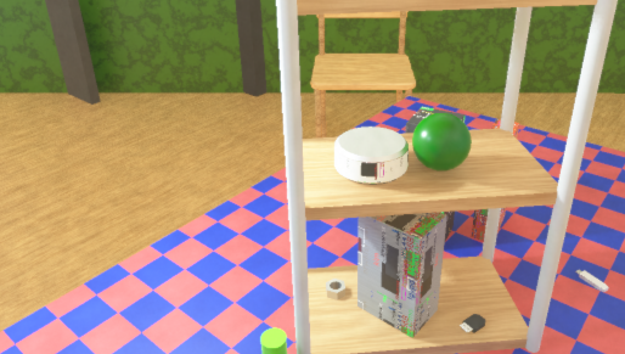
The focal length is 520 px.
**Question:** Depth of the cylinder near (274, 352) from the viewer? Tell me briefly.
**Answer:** Roughly 62.3 centimetres from the viewpoint.

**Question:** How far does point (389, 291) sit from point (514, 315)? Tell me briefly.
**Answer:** Straight line: 17.9 centimetres.

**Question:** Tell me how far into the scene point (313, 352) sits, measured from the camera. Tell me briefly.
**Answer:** 66.8 centimetres.

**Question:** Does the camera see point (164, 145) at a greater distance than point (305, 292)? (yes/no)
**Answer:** Yes

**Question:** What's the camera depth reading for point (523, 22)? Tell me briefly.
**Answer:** 61.7 centimetres, roughly.

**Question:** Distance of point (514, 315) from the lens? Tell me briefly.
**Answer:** I'd say 70.5 centimetres.

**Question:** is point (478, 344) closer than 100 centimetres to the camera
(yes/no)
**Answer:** Yes

